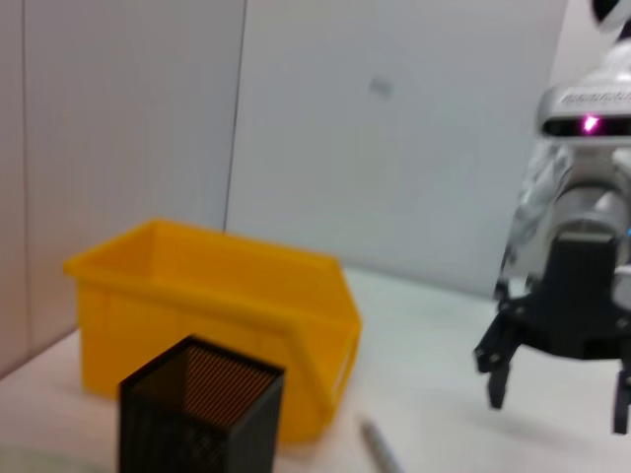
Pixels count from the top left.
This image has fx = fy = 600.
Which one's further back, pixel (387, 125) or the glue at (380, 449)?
pixel (387, 125)
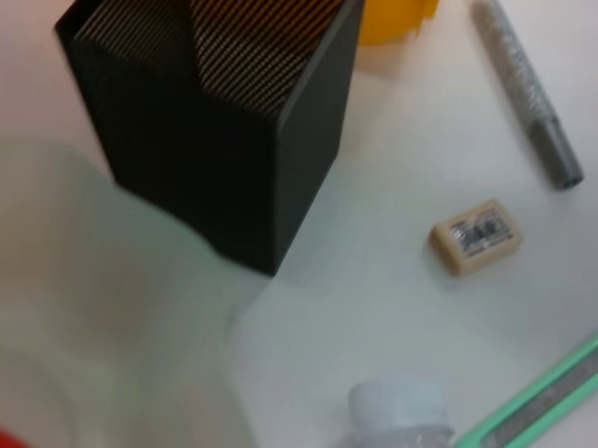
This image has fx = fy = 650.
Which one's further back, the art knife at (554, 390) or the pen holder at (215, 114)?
art knife
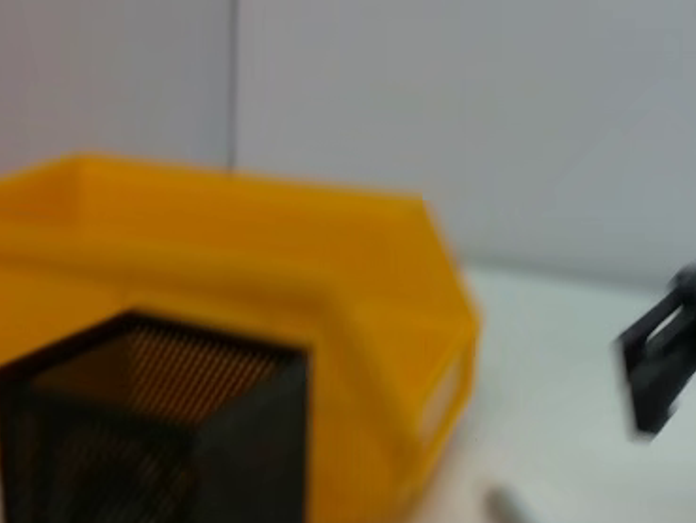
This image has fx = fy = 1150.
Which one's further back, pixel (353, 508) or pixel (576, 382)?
pixel (576, 382)
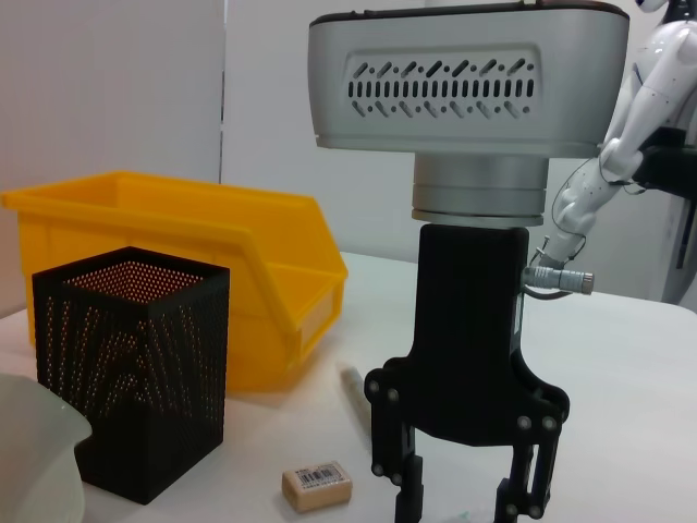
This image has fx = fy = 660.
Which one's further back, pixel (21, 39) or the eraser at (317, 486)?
pixel (21, 39)
